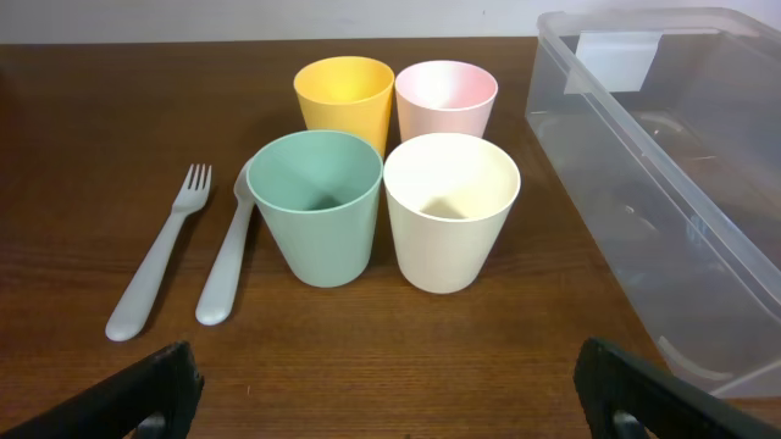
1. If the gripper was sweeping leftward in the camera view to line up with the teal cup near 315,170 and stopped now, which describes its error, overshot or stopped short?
Stopped short.
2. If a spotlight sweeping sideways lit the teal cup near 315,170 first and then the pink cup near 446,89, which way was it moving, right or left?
Right.
